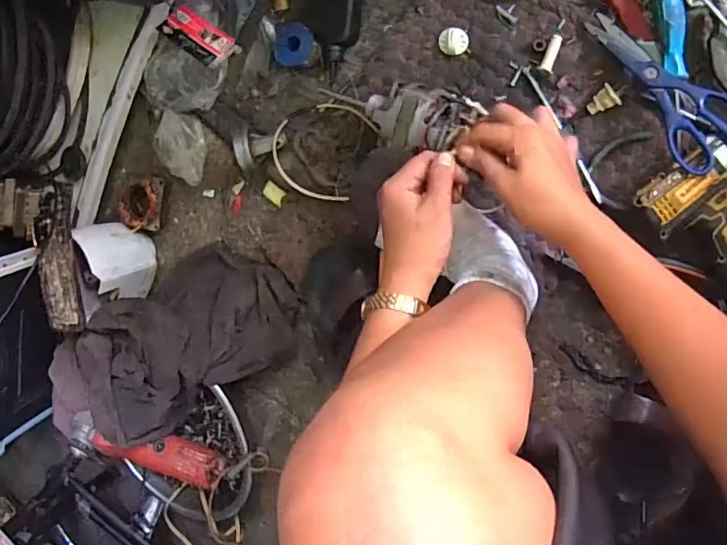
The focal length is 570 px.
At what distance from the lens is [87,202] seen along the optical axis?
2.526 ft

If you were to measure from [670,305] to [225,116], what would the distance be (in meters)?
0.58

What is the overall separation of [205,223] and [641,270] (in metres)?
0.58

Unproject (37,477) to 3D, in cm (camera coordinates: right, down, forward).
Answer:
(-83.5, 46.7, 118.5)

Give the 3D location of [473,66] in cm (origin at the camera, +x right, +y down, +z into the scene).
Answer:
(11.2, -22.8, 58.9)

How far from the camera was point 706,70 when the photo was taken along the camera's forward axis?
0.49m

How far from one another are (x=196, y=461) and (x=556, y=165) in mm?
590

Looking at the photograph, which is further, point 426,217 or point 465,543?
point 426,217

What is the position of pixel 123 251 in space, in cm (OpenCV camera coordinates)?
(-33.6, -3.7, 74.9)

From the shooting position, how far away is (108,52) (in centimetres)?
67.2

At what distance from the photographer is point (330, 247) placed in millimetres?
676

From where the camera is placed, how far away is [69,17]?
63.6cm

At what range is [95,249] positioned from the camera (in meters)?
0.71

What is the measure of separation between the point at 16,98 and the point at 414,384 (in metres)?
0.63

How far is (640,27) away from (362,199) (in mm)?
340

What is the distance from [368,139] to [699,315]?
41.9 cm

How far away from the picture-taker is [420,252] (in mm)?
448

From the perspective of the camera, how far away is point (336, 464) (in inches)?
8.23

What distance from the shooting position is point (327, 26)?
24.41 inches
